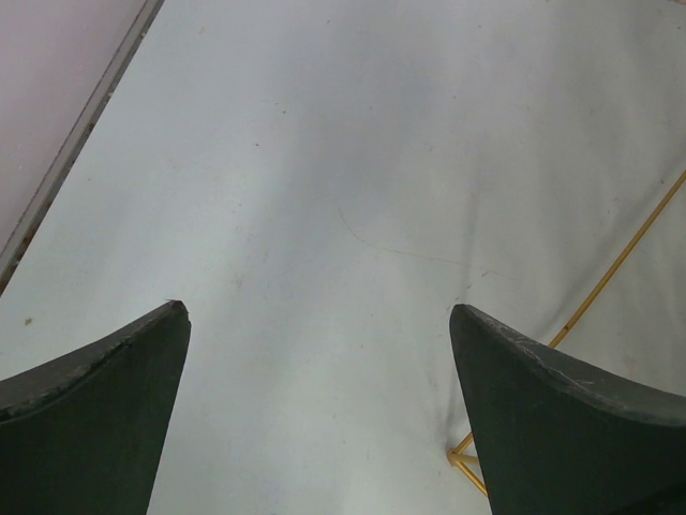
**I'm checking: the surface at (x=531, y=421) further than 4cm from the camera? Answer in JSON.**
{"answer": true}

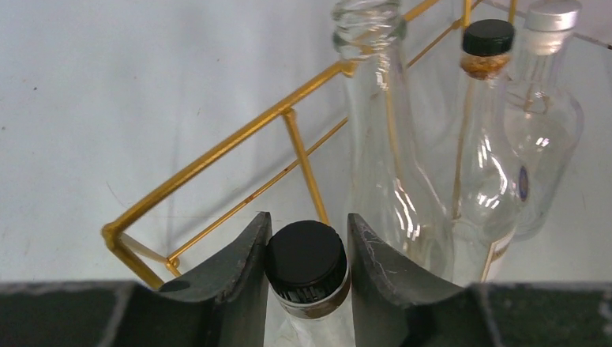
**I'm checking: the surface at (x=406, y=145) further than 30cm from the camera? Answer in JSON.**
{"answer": false}

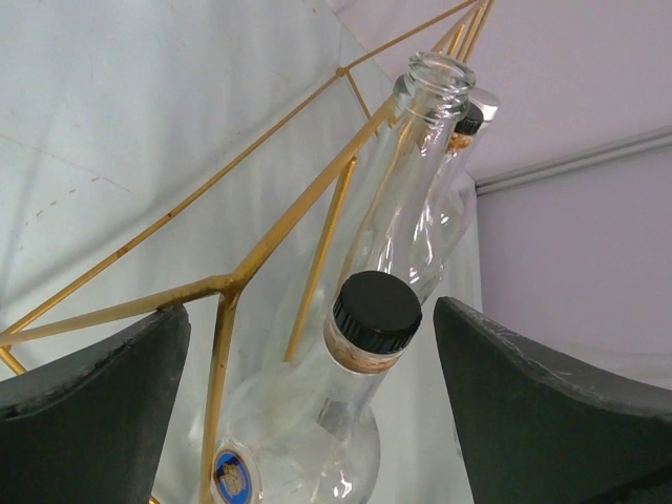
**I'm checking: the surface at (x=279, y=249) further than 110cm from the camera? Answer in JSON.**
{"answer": false}

